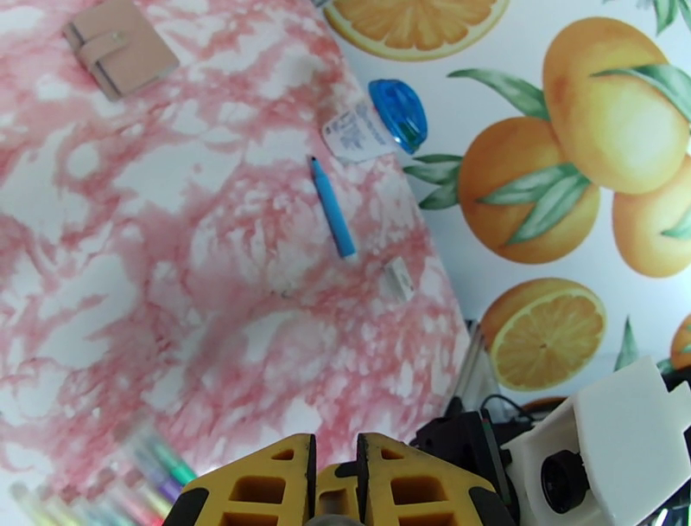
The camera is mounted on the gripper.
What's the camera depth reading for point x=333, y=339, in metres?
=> 0.367 meters or so.
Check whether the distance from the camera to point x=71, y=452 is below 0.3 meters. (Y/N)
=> Y
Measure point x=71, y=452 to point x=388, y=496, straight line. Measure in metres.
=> Around 0.207 meters.
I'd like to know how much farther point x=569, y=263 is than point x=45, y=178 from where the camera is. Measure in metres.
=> By about 0.390 meters.
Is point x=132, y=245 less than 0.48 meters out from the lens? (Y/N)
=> Y
